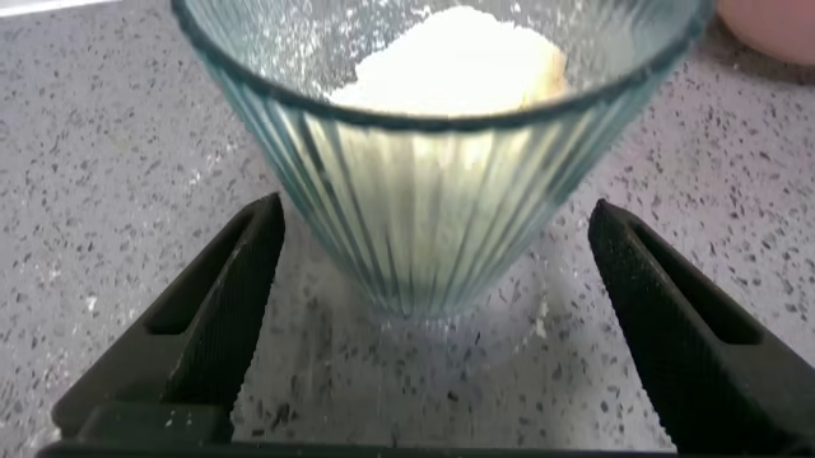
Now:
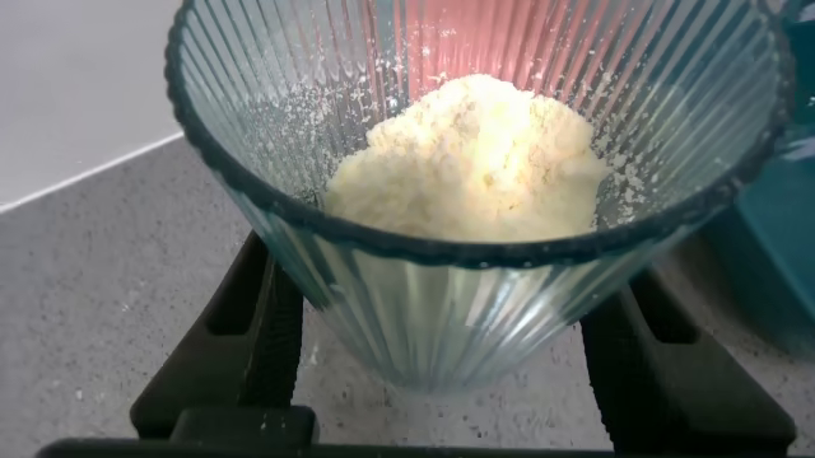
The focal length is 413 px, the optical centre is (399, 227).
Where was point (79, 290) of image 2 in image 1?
[122, 139]
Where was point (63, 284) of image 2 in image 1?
[97, 125]
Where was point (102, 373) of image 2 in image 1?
[138, 274]
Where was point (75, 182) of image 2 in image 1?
out of view
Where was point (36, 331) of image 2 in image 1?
[37, 185]
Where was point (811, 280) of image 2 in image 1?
out of view
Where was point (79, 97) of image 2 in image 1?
out of view
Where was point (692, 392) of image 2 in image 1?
on the gripper
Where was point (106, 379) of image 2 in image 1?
[143, 287]
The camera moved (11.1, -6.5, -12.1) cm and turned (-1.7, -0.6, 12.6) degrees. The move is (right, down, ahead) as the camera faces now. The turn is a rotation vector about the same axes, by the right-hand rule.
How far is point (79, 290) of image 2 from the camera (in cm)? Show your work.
In image 1: (122, 139)
Lens distortion: small
With the camera's turn undone = (122, 139) rotated by (1.7, 0.6, -12.6) degrees = (113, 189)
Parallax in y = 189 − 290 = -101 px
Pixels from centre = 189 − 227 = -38 px
Depth = (focal length × move down − pixels from centre × move ahead) ÷ parallax = (413 × (-6.5) − (-38) × (-12.1)) ÷ (-101) = (-2684.5 − 459.8) ÷ (-101) = -3144.3 ÷ (-101) = 31.1 cm
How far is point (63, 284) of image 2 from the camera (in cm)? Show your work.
In image 1: (97, 125)
Lens distortion: small
With the camera's turn undone = (97, 125) rotated by (1.7, 0.6, -12.6) degrees = (86, 181)
Parallax in y = 181 − 284 = -103 px
Pixels from centre = 181 − 227 = -46 px
Depth = (focal length × move down − pixels from centre × move ahead) ÷ parallax = (413 × (-6.5) − (-46) × (-12.1)) ÷ (-103) = (-2684.5 − 556.6) ÷ (-103) = -3241.1 ÷ (-103) = 31.5 cm
